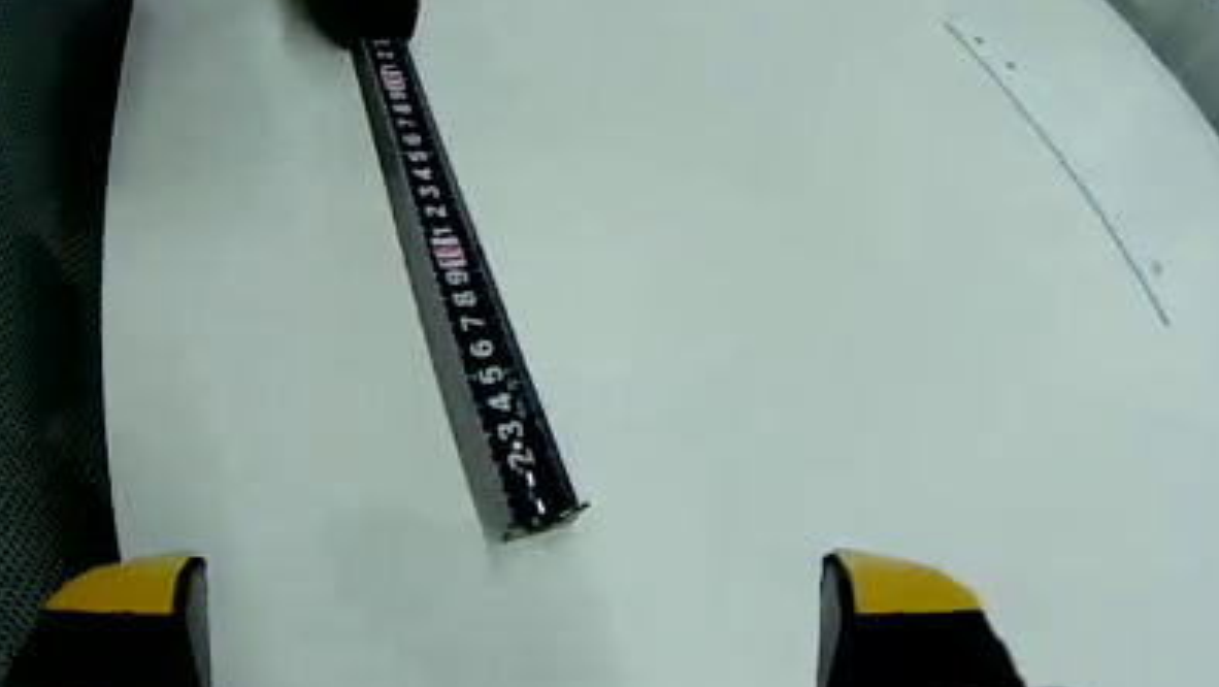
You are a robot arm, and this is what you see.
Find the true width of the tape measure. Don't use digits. One inch.
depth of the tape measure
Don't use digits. Eight inches.
